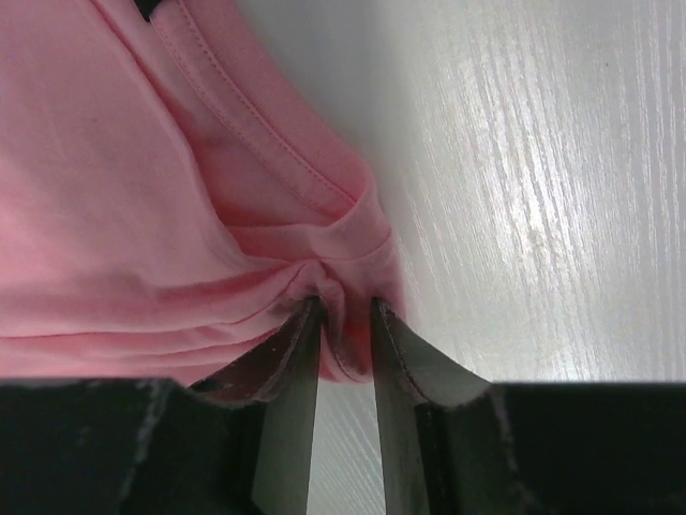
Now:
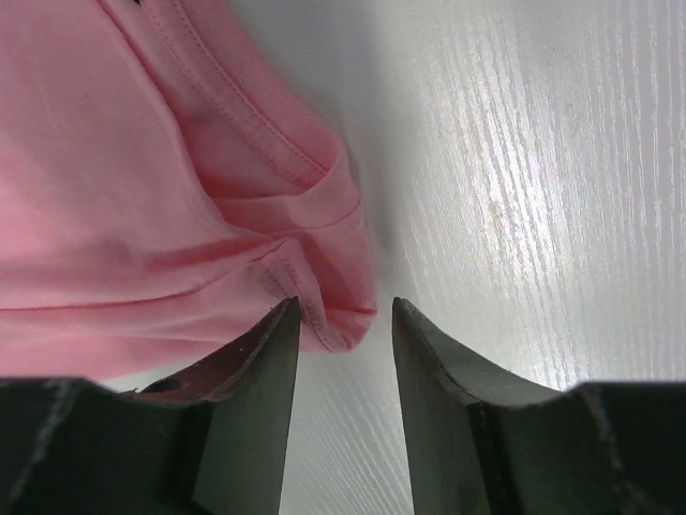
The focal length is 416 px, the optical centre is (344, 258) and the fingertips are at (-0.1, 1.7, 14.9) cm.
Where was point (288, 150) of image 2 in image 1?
[311, 177]
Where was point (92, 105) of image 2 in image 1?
[101, 130]
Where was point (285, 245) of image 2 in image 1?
[308, 275]
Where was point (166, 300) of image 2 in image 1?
[182, 331]
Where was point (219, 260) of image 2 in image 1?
[236, 291]
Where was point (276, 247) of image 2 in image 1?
[298, 277]
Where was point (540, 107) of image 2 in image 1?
[589, 129]
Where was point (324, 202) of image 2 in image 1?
[352, 234]
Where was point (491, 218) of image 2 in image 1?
[530, 248]
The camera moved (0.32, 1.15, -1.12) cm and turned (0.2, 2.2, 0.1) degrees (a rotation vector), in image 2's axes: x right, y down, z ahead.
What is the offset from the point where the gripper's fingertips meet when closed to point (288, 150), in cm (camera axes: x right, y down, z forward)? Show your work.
In image 1: (311, 177)
Lens distortion: small
Corrected for the turn = (311, 177) rotated by (-0.2, -2.2, -0.1) degrees = (295, 178)
Disparity in y = 178 - 150 = 28 px
Pixels from centre = 178 - 258 = -80 px
Depth = (focal length * move down - pixels from centre * move ahead) / disparity = (416 * 1.15 - (-80) * (-1.12)) / 28 = (478.4 - 89.6) / 28 = 388.8 / 28 = 13.9 cm
Right of the camera = (x - centre x) * depth / focal length = (288 - 344) * 13.9 / 416 = -1.9 cm
Down from the camera = (y - centre y) * depth / focal length = (150 - 258) * 13.9 / 416 = -3.6 cm
Offset = (right, down, depth) - fingertips = (-1.9, -3.6, 13.9) - (-0.1, 1.7, 14.9) = (-1.8, -5.3, -1.0) cm
Between the fingers? no
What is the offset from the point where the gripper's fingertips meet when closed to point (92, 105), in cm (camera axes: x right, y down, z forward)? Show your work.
In image 1: (101, 130)
Lens distortion: small
Corrected for the turn = (101, 130) rotated by (-0.2, -2.2, -0.1) degrees = (79, 129)
Disparity in y = 129 - 105 = 24 px
Pixels from centre = 129 - 258 = -129 px
Depth = (focal length * move down - pixels from centre * move ahead) / disparity = (416 * 1.15 - (-129) * (-1.12)) / 24 = (478.4 - 144.48) / 24 = 333.92 / 24 = 13.9 cm
Right of the camera = (x - centre x) * depth / focal length = (92 - 344) * 13.9 / 416 = -8.4 cm
Down from the camera = (y - centre y) * depth / focal length = (105 - 258) * 13.9 / 416 = -5.1 cm
Offset = (right, down, depth) - fingertips = (-8.4, -5.1, 13.9) - (-0.1, 1.7, 14.9) = (-8.3, -6.8, -1.0) cm
Between the fingers? no
